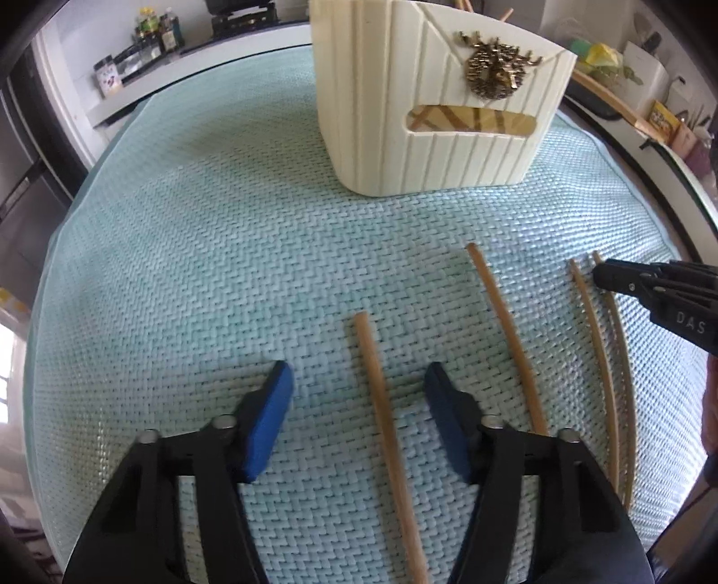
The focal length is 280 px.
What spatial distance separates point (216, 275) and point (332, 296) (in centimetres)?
7.1

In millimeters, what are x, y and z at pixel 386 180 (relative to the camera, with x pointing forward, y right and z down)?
(159, 18, -71)

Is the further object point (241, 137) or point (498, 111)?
point (241, 137)

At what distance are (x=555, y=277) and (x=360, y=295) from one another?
12.8 cm

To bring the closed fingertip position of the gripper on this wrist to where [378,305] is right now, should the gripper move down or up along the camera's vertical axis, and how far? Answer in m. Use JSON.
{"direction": "up", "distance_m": 0.031}

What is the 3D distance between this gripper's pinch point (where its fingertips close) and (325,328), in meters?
0.03

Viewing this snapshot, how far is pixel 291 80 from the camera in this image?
0.955 ft

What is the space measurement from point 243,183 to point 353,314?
0.441ft

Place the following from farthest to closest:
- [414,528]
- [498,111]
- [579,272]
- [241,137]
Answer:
[241,137]
[579,272]
[498,111]
[414,528]

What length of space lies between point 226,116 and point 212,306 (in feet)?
0.82

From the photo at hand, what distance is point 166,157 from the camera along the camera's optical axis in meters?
0.21

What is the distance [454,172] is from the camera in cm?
16.2

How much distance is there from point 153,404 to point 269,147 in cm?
21.1

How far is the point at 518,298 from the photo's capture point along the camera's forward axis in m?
0.14

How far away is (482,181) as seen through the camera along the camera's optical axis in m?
0.17

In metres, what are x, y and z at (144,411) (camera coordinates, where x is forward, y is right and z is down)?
(0.110, -0.117, 0.063)

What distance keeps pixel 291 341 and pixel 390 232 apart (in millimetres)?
85

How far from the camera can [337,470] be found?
0.10 metres

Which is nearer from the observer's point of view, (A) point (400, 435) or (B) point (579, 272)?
(A) point (400, 435)

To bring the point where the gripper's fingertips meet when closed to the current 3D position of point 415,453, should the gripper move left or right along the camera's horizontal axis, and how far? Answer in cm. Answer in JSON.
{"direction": "right", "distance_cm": 2.6}

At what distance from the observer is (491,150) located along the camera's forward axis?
0.15 metres

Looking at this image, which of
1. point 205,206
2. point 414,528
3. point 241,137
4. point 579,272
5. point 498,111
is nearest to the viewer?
point 414,528

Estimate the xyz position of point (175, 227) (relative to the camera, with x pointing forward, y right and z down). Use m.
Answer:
(0.167, -0.132, -0.051)

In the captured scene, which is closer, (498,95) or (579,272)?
(498,95)

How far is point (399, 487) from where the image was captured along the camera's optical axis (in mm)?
98

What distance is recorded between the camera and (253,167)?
193mm

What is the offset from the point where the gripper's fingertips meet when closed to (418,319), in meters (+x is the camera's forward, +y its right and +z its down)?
(0.005, 0.031, -0.024)
